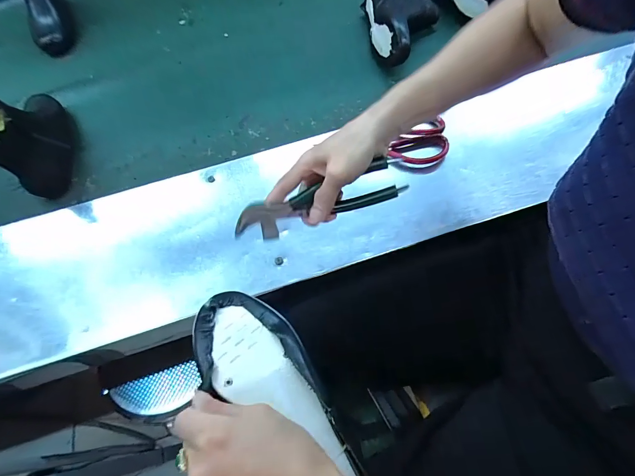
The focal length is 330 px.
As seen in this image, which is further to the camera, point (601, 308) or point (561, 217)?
point (561, 217)

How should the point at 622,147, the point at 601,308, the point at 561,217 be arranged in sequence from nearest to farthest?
the point at 622,147, the point at 601,308, the point at 561,217

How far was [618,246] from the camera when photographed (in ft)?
0.614

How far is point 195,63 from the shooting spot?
2.393 ft

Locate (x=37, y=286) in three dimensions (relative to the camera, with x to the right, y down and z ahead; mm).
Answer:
(-378, 64, 465)

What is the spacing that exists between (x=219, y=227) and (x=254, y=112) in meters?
0.266

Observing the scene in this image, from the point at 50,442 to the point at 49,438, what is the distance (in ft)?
0.039

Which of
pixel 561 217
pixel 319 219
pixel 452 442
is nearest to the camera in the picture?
pixel 561 217

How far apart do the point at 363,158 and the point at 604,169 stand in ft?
0.603

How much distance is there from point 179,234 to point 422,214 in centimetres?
34.9

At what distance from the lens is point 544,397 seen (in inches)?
13.36

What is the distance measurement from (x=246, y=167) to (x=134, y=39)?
1.538ft

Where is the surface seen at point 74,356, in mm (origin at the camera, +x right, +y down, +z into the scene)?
(-301, 147, 428)

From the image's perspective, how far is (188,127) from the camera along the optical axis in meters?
0.604

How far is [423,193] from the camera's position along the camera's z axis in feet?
1.530

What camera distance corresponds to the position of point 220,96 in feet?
2.285

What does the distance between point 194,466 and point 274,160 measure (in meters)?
0.407

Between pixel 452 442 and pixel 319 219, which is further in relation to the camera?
pixel 452 442

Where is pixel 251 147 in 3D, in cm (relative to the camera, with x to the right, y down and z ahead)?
(-11.2, -15.7, 56.4)

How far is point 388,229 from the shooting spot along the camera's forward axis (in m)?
0.451

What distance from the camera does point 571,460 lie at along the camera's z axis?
0.369 meters

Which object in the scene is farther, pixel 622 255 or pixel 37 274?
pixel 37 274

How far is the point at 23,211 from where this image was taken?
1.848ft
